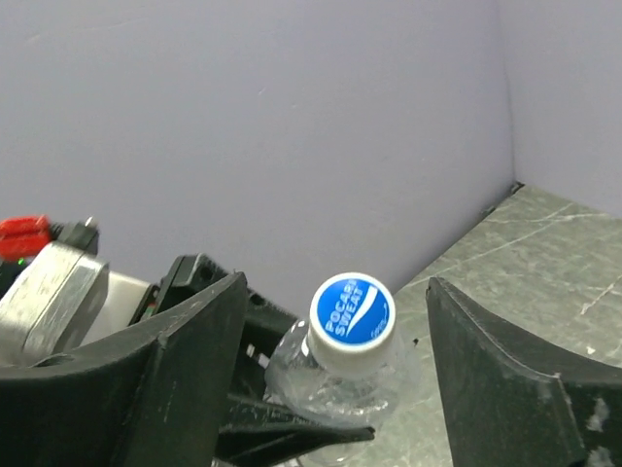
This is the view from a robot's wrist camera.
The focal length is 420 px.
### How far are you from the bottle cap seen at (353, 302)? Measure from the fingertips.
0.009 m

